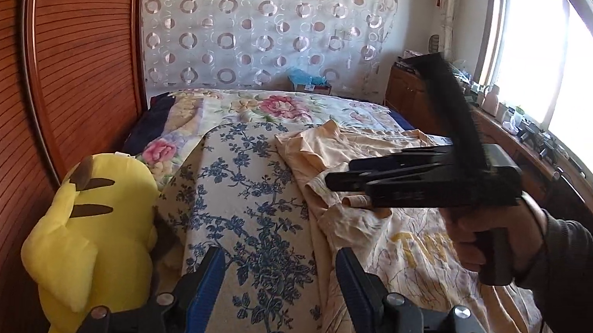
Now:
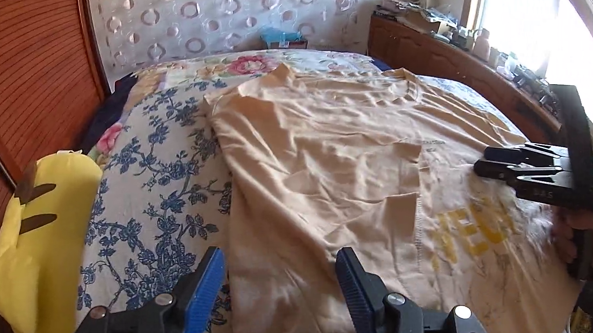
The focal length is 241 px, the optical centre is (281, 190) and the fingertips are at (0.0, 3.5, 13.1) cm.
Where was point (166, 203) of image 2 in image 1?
[262, 209]
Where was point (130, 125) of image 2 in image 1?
[212, 147]
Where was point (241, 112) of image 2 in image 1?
[304, 153]
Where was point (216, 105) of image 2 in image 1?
[286, 145]
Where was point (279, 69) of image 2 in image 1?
[328, 124]
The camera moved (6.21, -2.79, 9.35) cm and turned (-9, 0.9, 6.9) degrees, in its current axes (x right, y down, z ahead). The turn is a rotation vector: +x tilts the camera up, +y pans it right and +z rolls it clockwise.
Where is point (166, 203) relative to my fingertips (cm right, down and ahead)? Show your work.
Match in image 1: (262, 209)
Lens distortion: too large to triangulate
Depth by eye: about 16.8 cm
Right of the camera: about -8.8 cm
Down from the camera: about 1.0 cm
Offset = (right, down, depth) - fingertips = (-8.8, 1.0, 16.8) - (0.0, 3.5, 13.1) = (-8.8, -2.5, 3.7) cm
Would the fingertips close on that exact spot? no
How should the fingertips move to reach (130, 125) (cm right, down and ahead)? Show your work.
Match in image 1: (212, 147)
Lens distortion: too large to triangulate
Depth by eye: about 24.1 cm
Right of the camera: about -18.3 cm
Down from the camera: about -7.9 cm
Offset = (right, down, depth) - fingertips = (-18.3, -7.9, 24.1) - (0.0, 3.5, 13.1) = (-18.3, -11.4, 11.0) cm
Would the fingertips close on that exact spot? no
